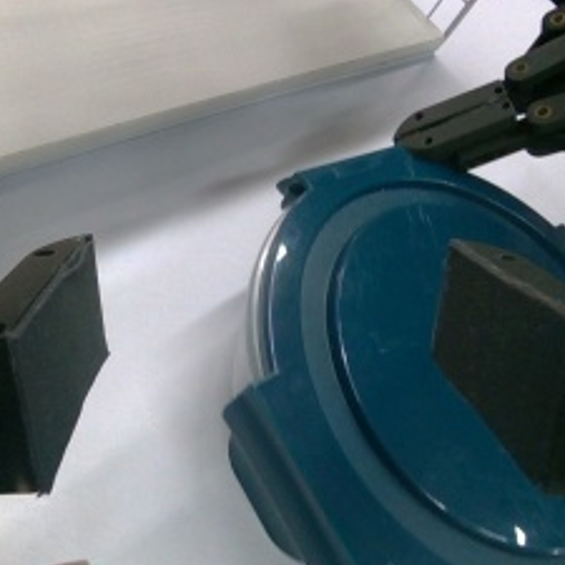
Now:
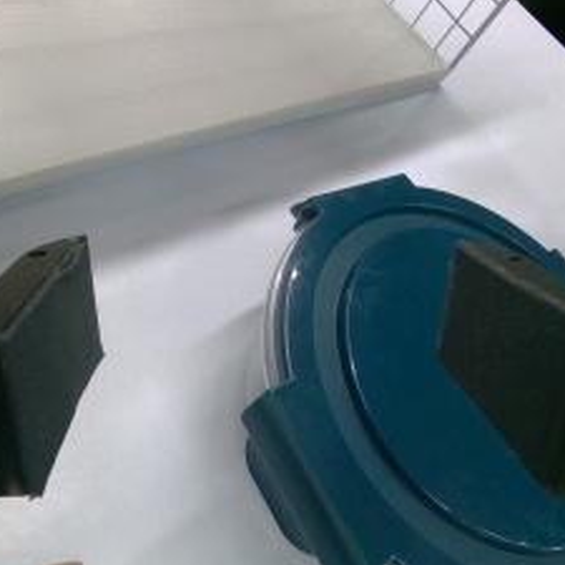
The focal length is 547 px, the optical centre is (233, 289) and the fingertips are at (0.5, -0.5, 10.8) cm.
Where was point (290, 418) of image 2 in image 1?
[274, 416]
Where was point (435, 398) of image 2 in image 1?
[434, 386]
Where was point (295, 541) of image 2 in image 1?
[281, 543]
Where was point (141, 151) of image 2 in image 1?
[117, 132]
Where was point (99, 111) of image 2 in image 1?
[68, 90]
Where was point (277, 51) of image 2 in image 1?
[262, 20]
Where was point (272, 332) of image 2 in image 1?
[255, 322]
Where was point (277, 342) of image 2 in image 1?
[261, 333]
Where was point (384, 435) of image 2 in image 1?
[378, 429]
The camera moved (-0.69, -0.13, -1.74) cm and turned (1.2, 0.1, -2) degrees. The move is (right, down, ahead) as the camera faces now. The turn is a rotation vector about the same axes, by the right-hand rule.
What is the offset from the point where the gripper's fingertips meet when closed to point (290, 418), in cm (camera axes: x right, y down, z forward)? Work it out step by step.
Match in image 1: (274, 416)
Lens distortion: small
Corrected for the turn = (274, 416) rotated by (-1.2, -0.1, 2) degrees = (269, 429)
Shift in x = 269 - 290 = -21 px
Pixels from centre = 269 - 233 = 36 px
Depth = (focal length * move right - pixels from centre * move ahead) / shift = (547 * (-0.69) - 36 * (-1.74)) / (-21) = (-377.43 - (-62.64)) / (-21) = -314.79 / (-21) = 15.0 cm
Right of the camera = (x - centre x) * depth / focal length = (290 - 233) * 15.0 / 547 = 1.6 cm
Down from the camera = (y - centre y) * depth / focal length = (418 - 289) * 15.0 / 547 = 3.5 cm
From the fingertips = (right, down, depth) - fingertips = (1.6, 3.5, 15.0) - (0.5, -0.5, 10.8) = (1.1, 4.0, 4.2) cm
Between the fingers? no
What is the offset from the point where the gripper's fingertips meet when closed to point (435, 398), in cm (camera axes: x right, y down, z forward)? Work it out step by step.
Match in image 1: (434, 386)
Lens distortion: small
Corrected for the turn = (434, 386) rotated by (-1.2, -0.1, 2) degrees = (430, 405)
Shift in y = 405 - 398 = 7 px, too small to triangulate
Estimated depth ~ 16.0 cm
Right of the camera = (x - centre x) * depth / focal length = (435 - 233) * 16.0 / 547 = 5.9 cm
Down from the camera = (y - centre y) * depth / focal length = (398 - 289) * 16.0 / 547 = 3.2 cm
From the fingertips = (right, down, depth) - fingertips = (5.9, 3.2, 16.0) - (0.5, -0.5, 10.8) = (5.4, 3.7, 5.2) cm
Between the fingers? no
